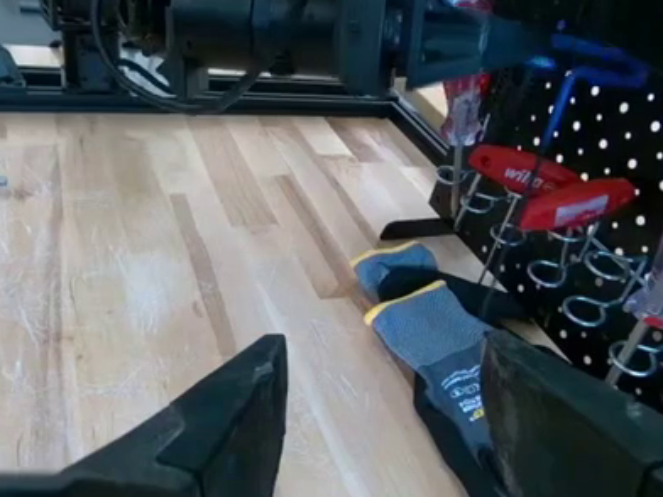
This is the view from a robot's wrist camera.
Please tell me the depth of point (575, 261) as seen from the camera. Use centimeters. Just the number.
37.8
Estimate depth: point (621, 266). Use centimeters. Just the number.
35.0
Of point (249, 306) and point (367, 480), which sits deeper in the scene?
point (249, 306)
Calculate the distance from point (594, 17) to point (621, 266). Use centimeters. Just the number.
17.3
